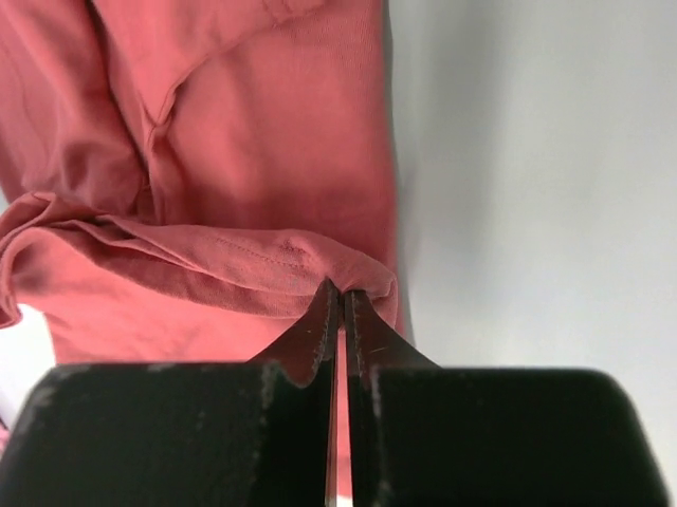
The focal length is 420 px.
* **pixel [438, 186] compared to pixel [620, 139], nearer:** pixel [620, 139]
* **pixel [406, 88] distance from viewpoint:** 16cm
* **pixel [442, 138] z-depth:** 16cm
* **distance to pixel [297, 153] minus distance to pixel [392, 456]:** 16cm
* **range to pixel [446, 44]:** 15cm
